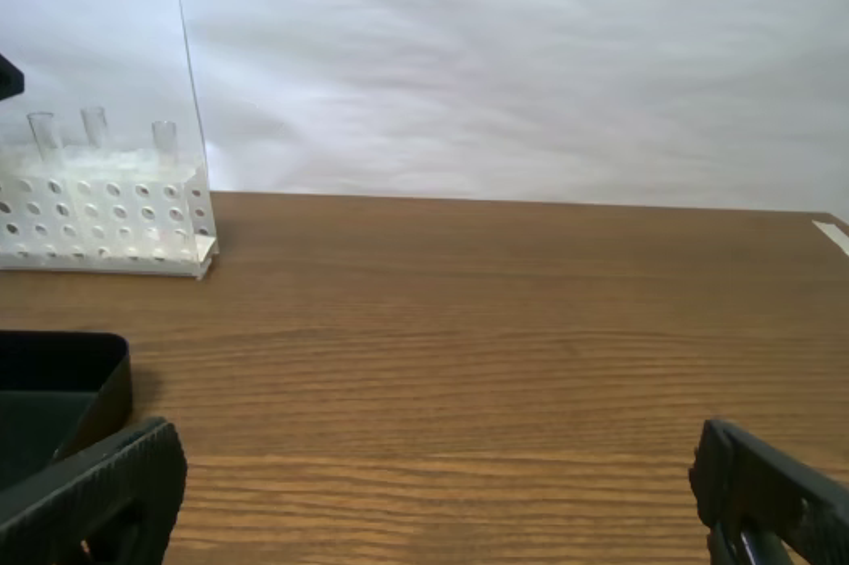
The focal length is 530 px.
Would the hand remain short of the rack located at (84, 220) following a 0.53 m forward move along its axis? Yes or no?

No.

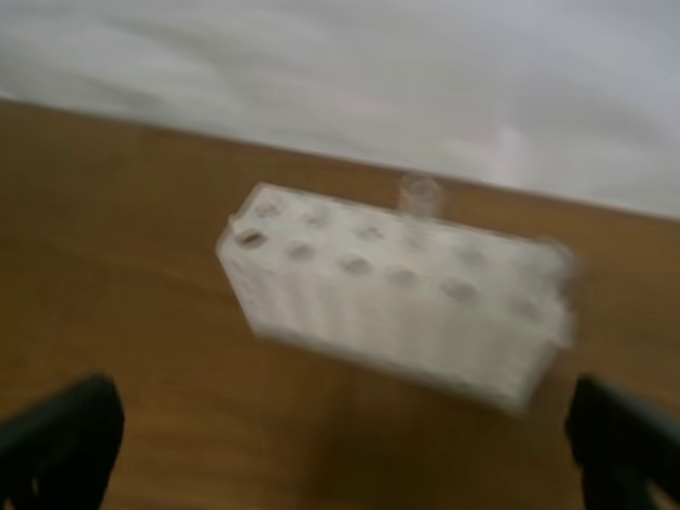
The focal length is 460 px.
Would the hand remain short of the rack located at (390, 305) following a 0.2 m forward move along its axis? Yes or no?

No.

